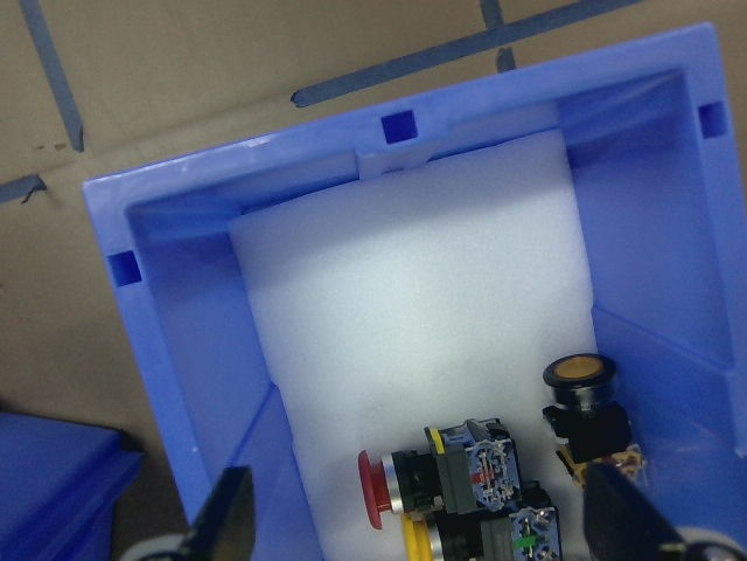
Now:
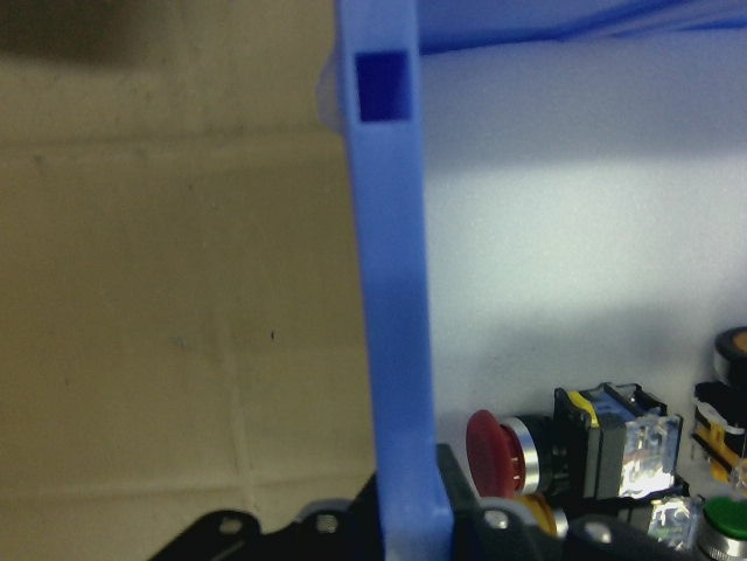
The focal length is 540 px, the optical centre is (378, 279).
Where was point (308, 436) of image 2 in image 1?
out of view
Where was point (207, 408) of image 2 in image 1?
out of view
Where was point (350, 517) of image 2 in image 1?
on the gripper
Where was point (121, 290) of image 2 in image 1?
out of view
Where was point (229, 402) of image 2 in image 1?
out of view
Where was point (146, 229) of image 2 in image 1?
out of view
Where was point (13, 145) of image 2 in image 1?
out of view
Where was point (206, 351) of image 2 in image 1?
out of view
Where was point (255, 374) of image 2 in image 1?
out of view
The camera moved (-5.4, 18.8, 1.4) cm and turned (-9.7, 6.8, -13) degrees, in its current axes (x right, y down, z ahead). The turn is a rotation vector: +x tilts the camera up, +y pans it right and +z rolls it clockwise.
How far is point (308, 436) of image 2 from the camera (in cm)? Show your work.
In image 1: out of view, so can't triangulate
Estimated depth ~ 36.2 cm
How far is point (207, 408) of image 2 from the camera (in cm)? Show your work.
In image 1: out of view, so can't triangulate
Estimated depth ~ 35.2 cm
